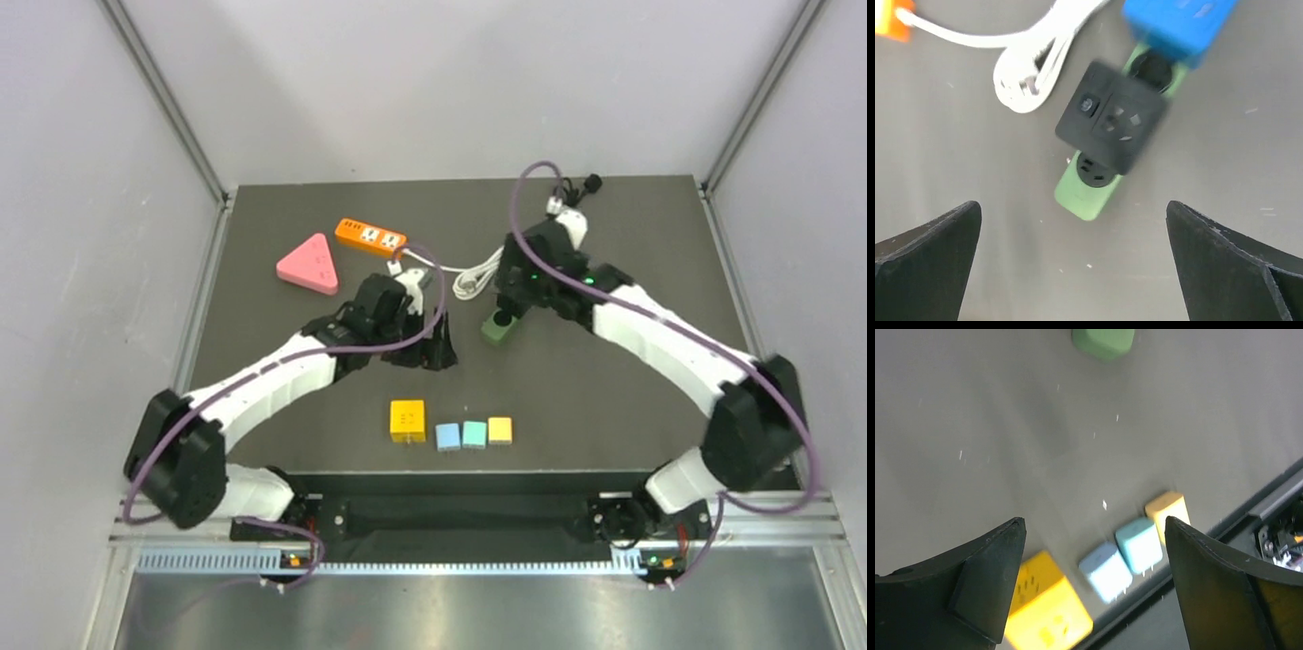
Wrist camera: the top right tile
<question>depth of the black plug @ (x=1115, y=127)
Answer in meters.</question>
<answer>0.209 meters</answer>
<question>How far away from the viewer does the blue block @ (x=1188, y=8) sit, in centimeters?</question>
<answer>19.4 centimeters</answer>
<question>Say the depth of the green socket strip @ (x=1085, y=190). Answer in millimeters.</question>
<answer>282 millimeters</answer>
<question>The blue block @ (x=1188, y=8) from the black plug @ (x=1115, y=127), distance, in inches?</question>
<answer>3.4 inches</answer>
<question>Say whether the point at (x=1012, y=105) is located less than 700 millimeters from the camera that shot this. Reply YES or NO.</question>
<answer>YES</answer>
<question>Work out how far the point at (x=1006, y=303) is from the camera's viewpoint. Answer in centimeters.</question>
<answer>34.3 centimeters</answer>
